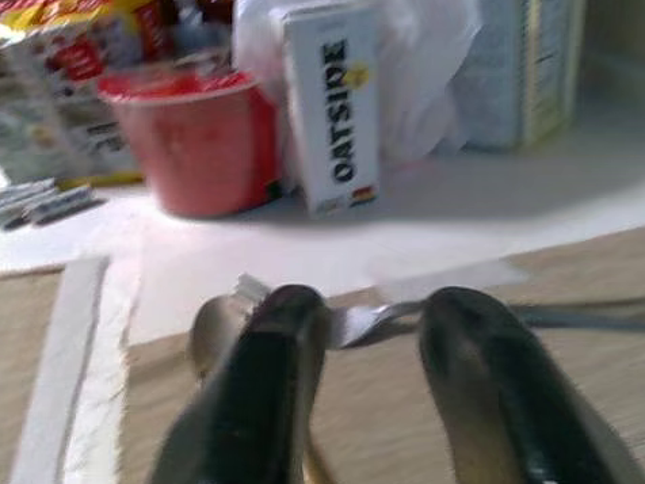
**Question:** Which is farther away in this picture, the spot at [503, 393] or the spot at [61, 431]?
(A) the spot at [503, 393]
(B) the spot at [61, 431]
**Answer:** B

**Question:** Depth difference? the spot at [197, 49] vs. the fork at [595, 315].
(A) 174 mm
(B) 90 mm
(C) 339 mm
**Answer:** A

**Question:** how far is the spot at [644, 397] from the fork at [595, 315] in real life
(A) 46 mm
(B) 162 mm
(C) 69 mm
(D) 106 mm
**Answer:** A

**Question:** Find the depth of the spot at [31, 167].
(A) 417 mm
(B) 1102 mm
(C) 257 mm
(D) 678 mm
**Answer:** A

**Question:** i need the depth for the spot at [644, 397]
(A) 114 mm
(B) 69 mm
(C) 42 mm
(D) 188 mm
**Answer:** D

